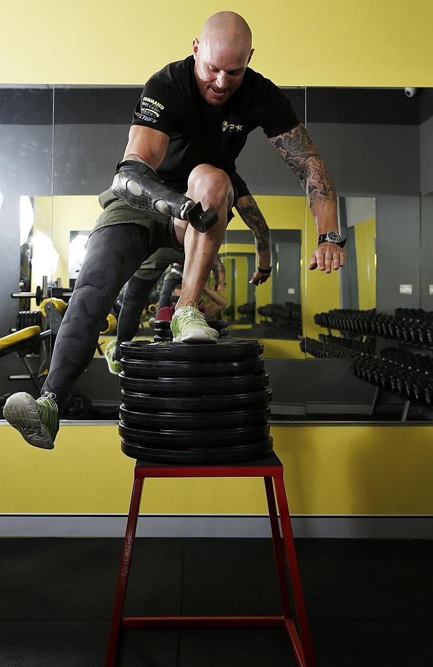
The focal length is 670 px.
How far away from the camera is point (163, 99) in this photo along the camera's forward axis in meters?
1.90

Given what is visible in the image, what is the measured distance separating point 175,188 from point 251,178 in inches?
30.9

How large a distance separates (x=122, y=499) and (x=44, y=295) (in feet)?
3.05

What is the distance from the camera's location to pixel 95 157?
279 centimetres

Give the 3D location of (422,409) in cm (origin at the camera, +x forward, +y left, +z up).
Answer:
(292, -89, -33)

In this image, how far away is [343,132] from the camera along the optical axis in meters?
2.85

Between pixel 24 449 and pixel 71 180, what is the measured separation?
1.16 meters

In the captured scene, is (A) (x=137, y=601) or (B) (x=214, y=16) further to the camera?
(A) (x=137, y=601)

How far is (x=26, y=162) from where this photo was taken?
2.81m

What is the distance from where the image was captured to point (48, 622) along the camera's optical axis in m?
2.08

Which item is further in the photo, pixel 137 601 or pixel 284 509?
pixel 137 601

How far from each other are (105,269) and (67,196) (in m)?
1.04

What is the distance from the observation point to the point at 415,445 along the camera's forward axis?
291 centimetres

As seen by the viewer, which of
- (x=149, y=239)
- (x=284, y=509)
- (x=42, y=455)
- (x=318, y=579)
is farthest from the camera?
(x=42, y=455)

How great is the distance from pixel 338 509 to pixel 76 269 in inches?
60.0

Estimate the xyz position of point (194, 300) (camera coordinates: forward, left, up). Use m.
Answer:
(2.01, 0.06, 0.10)

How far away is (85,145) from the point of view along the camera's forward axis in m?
2.79

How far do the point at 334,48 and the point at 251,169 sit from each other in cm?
62

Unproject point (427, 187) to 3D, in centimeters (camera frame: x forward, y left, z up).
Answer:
(285, -90, 62)

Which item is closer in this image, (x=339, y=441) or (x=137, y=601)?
(x=137, y=601)

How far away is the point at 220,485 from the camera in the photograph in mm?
2900

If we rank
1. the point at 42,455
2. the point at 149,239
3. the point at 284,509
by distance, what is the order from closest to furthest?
the point at 284,509
the point at 149,239
the point at 42,455

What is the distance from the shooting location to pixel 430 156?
9.37 ft
